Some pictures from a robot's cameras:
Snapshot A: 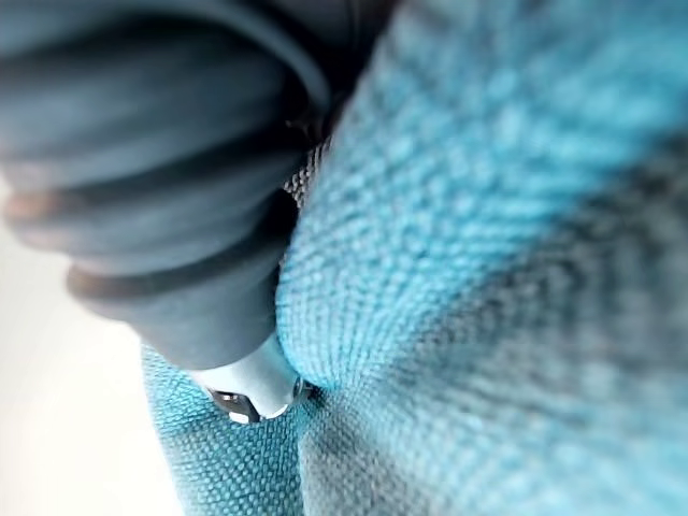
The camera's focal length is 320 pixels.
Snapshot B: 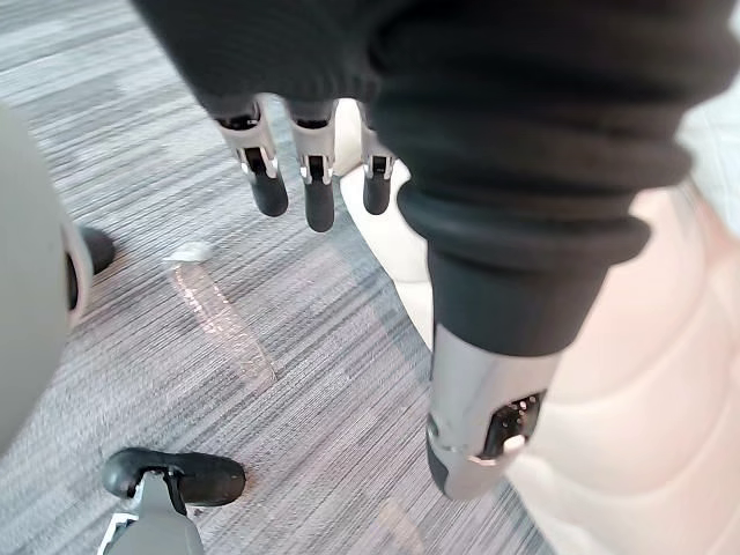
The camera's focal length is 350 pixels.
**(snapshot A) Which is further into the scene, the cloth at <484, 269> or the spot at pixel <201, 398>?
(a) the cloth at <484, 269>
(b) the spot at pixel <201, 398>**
(b)

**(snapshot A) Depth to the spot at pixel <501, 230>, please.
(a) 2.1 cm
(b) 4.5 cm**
(b)

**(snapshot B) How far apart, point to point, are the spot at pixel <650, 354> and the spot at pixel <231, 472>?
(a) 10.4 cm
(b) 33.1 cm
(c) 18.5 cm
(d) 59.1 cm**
(d)

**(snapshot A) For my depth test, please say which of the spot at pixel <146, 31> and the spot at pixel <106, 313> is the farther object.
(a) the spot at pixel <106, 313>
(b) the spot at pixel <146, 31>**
(a)

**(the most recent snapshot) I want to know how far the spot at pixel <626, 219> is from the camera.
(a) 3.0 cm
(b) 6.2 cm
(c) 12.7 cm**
(b)

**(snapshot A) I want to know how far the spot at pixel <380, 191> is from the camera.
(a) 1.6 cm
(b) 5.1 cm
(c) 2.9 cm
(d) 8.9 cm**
(b)

